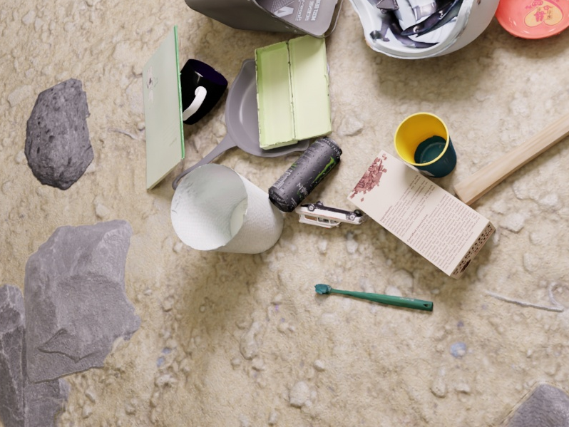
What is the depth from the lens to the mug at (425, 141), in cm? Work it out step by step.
Edges: (427, 112), (428, 176)
Actual size across the line of sight ≈ 9.5 cm
Size in the image = sqrt((428 - 427)^2 + (176 - 112)^2) = 64 px
Focal length ≈ 650 px
Distance from the camera = focal length * actual size / size in the image = 650 * 9.5 / 64 = 96.5 cm
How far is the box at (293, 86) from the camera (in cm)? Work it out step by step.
Edges: (290, 39), (296, 142)
Actual size across the line of sight ≈ 17.5 cm
Size in the image = sqrt((296 - 290)^2 + (142 - 39)^2) = 103 px
Distance from the camera = focal length * actual size / size in the image = 650 * 17.5 / 103 = 110.4 cm
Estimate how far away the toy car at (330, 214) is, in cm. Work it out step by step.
Edges: (296, 207), (364, 221)
Actual size across the line of sight ≈ 11.2 cm
Size in the image = sqrt((364 - 296)^2 + (221 - 207)^2) = 69 px
Distance from the camera = focal length * actual size / size in the image = 650 * 11.2 / 69 = 105.5 cm
